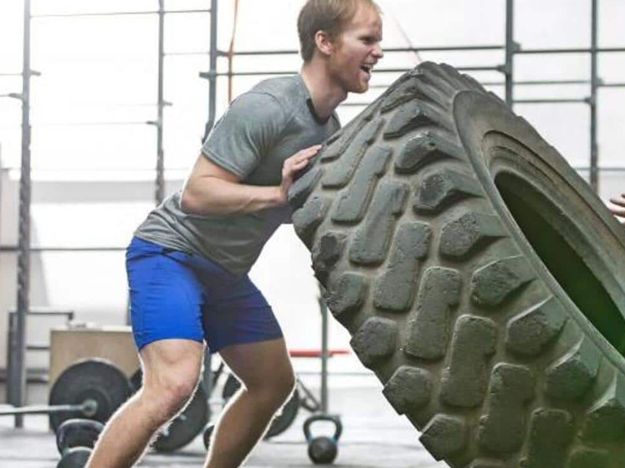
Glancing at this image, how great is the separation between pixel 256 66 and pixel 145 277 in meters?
7.68

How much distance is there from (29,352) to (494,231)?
800cm

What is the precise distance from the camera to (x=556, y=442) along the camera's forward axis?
231cm

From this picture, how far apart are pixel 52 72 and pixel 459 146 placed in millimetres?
8242

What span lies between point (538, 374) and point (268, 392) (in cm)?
94

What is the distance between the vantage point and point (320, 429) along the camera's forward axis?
7.75m

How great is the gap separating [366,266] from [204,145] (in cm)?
55

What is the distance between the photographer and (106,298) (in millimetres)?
10143

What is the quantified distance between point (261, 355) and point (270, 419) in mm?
168

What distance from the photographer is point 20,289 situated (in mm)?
6815

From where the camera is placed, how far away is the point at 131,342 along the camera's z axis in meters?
7.28

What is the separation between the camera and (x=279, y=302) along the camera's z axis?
32.3ft

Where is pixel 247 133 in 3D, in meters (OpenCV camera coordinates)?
(-0.12, -0.18, 2.78)

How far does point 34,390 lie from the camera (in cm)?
980

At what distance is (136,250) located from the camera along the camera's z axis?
9.55 feet

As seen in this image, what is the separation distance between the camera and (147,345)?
2.82 meters

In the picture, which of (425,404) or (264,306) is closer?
(425,404)

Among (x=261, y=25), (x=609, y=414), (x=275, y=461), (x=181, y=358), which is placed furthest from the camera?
(x=261, y=25)

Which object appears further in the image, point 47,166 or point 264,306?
point 47,166

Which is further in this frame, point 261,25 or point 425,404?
point 261,25

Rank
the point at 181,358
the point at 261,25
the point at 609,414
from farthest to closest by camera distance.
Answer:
the point at 261,25
the point at 181,358
the point at 609,414

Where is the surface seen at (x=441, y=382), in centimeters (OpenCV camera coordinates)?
(20, 23, 233)

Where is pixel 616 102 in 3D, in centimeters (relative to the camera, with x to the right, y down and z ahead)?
(186, -81, 925)
